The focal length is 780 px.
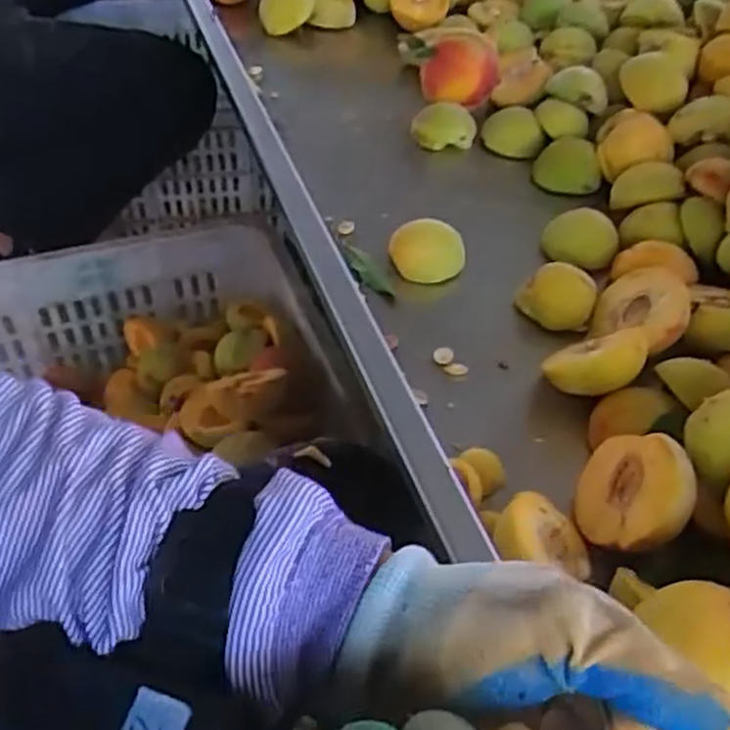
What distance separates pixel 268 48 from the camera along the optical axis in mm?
852

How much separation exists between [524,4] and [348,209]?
1.152ft

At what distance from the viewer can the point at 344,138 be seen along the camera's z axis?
70.6cm

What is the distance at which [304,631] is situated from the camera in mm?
257

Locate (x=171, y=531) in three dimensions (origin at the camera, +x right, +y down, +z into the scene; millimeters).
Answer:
(-67, 58, 272)

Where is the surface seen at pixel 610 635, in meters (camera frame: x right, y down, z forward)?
(0.073, 0.080, 0.231)

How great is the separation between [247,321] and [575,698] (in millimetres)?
553

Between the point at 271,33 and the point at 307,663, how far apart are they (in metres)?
0.761

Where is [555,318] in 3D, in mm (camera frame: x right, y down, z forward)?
(131, -32, 536)

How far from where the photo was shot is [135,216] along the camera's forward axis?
111.1 cm

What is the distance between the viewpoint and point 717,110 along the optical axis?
0.621 m

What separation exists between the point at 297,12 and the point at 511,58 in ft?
0.829

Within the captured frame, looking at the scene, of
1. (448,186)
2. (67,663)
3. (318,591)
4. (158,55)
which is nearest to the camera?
(318,591)

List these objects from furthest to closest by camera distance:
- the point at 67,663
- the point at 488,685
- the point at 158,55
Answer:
1. the point at 158,55
2. the point at 67,663
3. the point at 488,685

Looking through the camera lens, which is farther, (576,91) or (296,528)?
(576,91)

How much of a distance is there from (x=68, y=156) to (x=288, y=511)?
2.870 ft

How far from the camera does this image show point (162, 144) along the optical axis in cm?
99.8

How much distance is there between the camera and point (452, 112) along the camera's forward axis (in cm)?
69.9

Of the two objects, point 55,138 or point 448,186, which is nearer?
point 448,186

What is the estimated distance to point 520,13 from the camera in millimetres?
810

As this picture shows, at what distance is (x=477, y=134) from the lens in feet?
2.279

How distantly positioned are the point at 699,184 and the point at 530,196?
13.9 cm

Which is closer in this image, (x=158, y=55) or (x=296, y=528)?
(x=296, y=528)
